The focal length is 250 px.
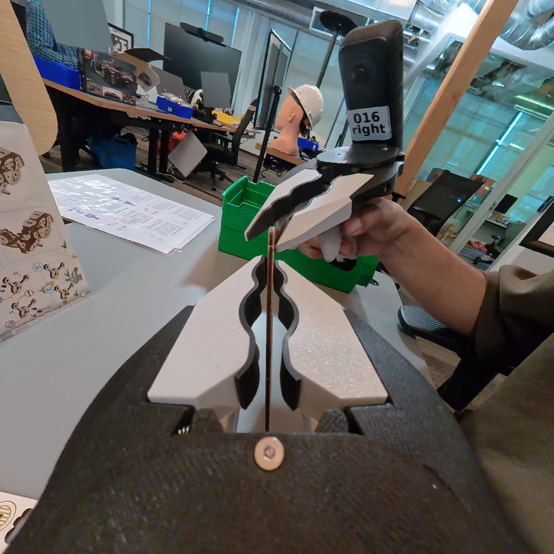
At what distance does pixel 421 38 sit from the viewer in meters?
4.161

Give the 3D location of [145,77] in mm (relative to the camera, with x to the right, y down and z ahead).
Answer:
(-1159, -1750, 2226)

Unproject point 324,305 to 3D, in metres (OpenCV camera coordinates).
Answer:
(0.018, 0.011, 0.097)

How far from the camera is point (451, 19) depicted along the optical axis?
10.309 feet

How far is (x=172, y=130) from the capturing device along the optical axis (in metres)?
2.476

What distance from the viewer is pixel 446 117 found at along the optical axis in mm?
2247

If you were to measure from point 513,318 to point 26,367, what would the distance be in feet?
1.665

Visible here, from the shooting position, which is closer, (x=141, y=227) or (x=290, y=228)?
(x=290, y=228)

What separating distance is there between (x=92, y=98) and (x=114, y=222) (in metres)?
1.877

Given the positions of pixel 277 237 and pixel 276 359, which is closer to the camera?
pixel 277 237

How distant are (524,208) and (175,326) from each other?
17.912 ft

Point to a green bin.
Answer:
(243, 218)

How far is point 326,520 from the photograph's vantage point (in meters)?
0.041

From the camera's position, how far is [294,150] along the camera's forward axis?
1625mm

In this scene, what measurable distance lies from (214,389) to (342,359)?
38mm

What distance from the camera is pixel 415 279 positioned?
32.6 centimetres

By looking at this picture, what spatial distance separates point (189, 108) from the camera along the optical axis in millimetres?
2558

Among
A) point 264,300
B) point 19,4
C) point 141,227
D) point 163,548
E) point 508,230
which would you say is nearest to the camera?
point 163,548
